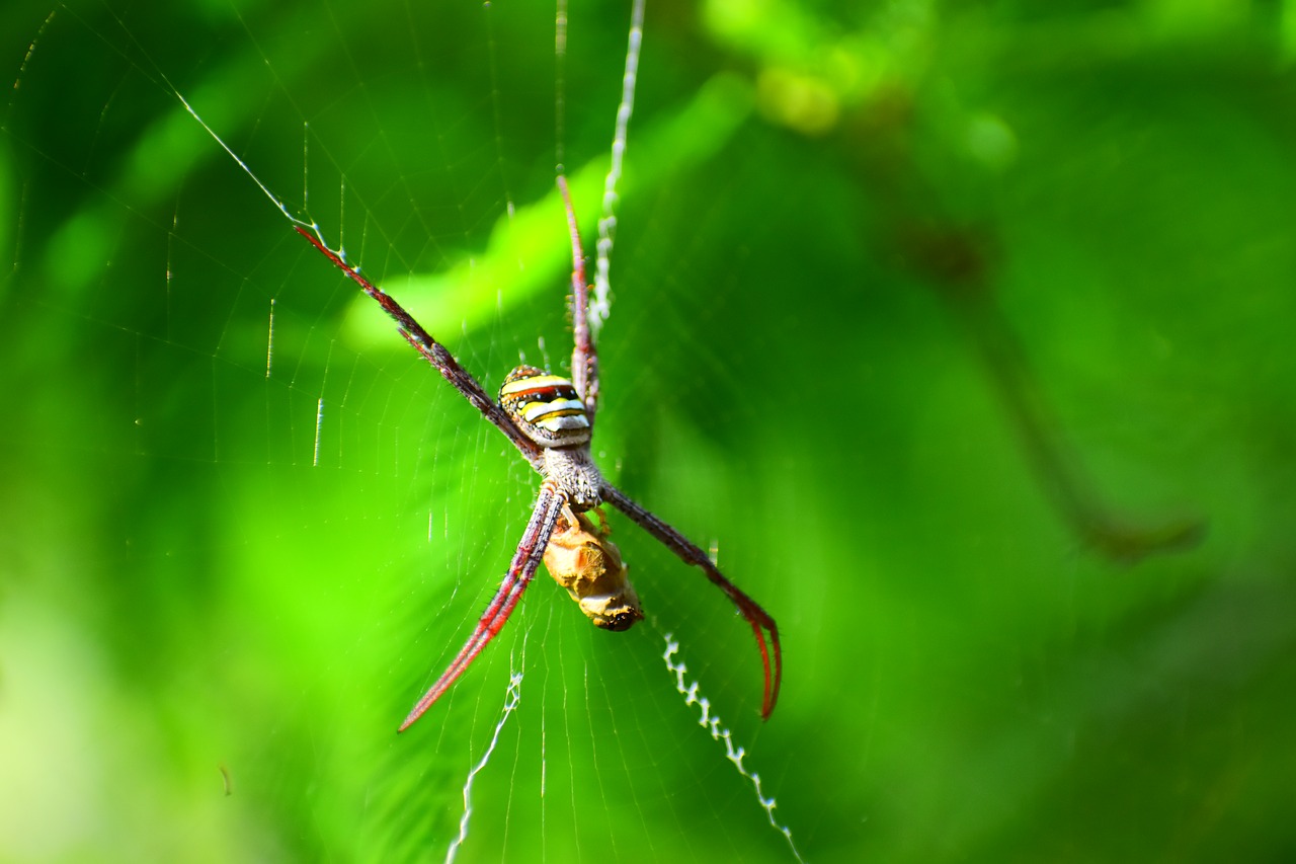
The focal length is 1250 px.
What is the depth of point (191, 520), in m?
0.068
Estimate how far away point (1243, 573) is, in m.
0.093
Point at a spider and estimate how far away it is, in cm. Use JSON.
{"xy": [564, 486], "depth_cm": 9.4}
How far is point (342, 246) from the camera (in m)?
0.072
